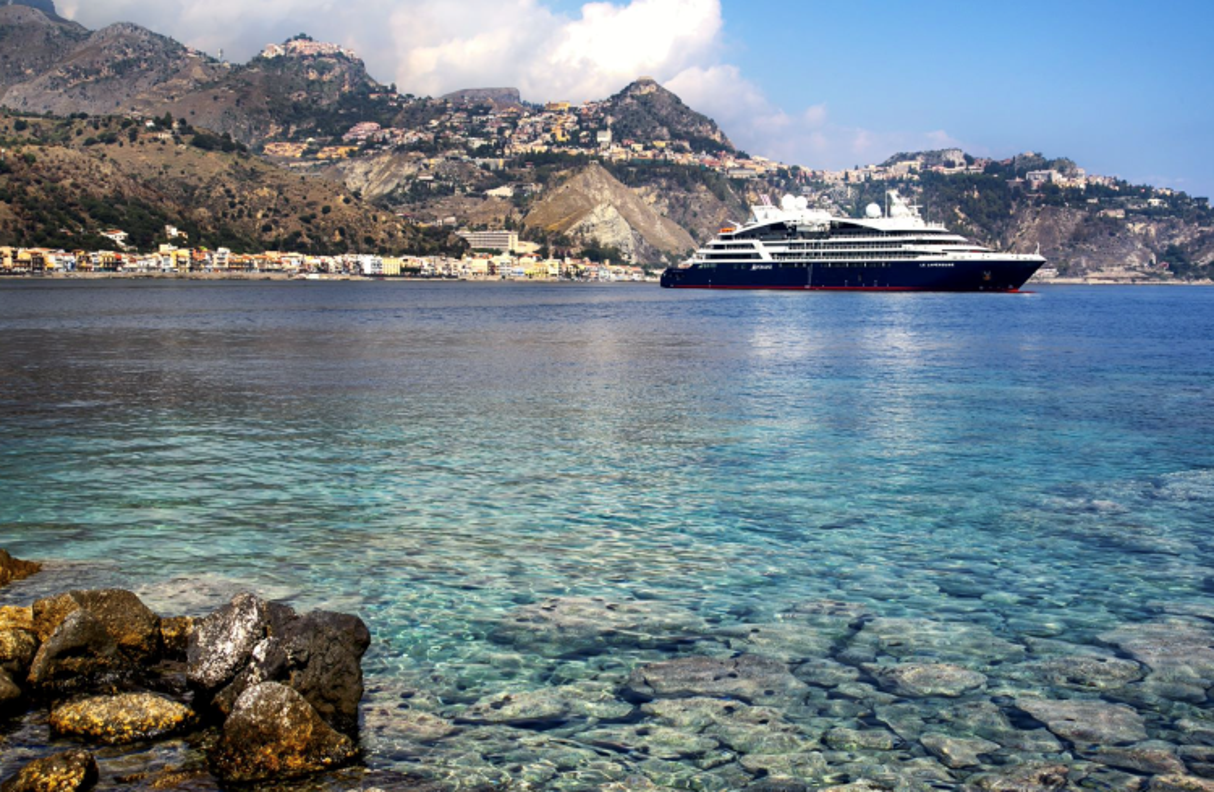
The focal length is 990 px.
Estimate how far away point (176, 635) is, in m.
7.566
